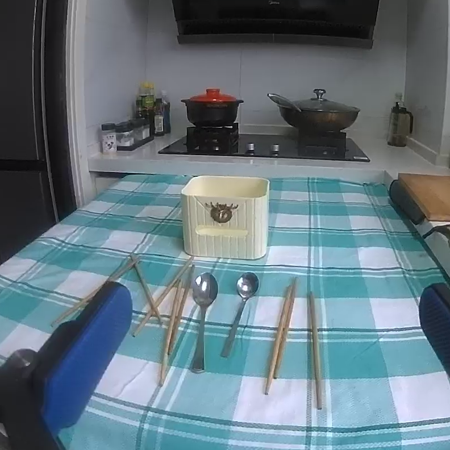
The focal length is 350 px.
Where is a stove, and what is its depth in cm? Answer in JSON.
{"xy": [224, 139], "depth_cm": 134.5}
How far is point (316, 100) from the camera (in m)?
1.326
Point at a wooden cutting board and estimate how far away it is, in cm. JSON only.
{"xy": [445, 198], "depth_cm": 76.0}
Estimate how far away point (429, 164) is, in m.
1.178
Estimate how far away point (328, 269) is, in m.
0.619
